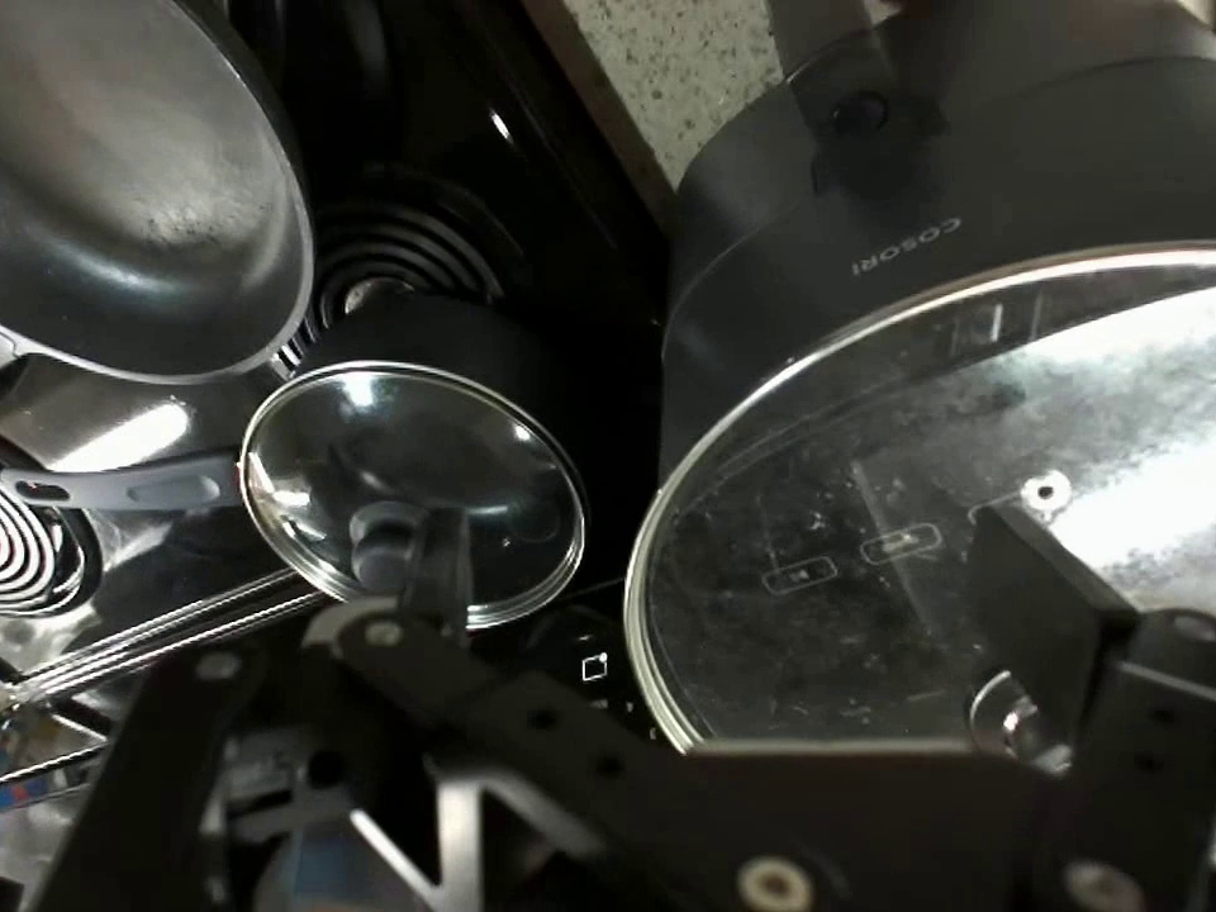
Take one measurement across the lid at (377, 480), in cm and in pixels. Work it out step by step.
Physical size ≈ 18.0 cm
Edges: (245, 452), (584, 526)
Size in the image = √((584 - 245)² + (526 - 452)²) = 347 px
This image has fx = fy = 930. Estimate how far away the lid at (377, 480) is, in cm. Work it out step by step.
Distance from the camera = focal length · physical size / size in the image = 930 · 18.0 / 347 = 48.2 cm
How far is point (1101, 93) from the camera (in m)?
0.299
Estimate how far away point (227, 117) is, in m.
0.468
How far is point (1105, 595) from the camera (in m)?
0.129
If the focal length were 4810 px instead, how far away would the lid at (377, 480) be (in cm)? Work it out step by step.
Distance from the camera = focal length · physical size / size in the image = 4810 · 18.0 / 347 = 249.5 cm
